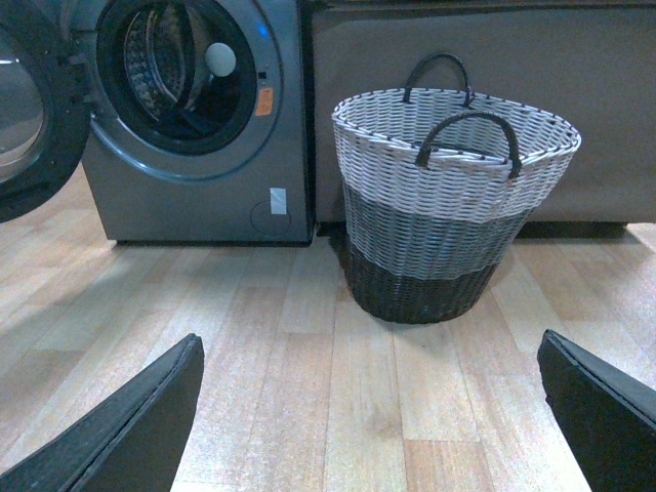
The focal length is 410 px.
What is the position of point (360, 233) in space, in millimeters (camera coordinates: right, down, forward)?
(63, -35, 803)

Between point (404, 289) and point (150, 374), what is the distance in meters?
0.749

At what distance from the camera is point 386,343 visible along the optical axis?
0.836m

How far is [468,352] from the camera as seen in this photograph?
32.08 inches

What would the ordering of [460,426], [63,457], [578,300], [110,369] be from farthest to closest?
[578,300] → [110,369] → [460,426] → [63,457]

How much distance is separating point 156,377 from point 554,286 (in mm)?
1067

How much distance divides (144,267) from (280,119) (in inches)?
21.37

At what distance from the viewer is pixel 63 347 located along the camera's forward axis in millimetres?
837

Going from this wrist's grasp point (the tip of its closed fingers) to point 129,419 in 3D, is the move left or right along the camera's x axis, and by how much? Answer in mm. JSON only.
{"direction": "left", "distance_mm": 44}

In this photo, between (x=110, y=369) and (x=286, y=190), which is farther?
(x=286, y=190)

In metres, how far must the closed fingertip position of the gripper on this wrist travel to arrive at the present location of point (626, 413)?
0.054

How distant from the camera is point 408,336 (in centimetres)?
84.9

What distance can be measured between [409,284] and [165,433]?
739 mm

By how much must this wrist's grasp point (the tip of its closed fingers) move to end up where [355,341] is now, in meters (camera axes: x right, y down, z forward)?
(0.047, 0.165, 0.743)

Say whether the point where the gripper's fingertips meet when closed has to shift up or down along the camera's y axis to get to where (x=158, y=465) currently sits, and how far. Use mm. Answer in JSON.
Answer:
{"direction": "down", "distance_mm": 21}

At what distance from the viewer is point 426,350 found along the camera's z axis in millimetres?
822

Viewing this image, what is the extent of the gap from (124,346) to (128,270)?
294 millimetres

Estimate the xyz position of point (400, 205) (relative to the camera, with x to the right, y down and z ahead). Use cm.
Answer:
(12.3, -7.8, 69.9)

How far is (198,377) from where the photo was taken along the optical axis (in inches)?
3.89

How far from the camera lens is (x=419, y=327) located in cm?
86.8

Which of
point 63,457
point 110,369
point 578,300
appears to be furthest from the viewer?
point 578,300

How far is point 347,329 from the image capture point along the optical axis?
873 millimetres

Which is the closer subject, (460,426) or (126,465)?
(126,465)

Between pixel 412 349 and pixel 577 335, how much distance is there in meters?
0.352

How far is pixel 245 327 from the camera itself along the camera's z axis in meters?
0.883

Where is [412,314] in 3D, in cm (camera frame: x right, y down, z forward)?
(17.5, 13.1, 84.8)

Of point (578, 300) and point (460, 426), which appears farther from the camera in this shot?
point (578, 300)
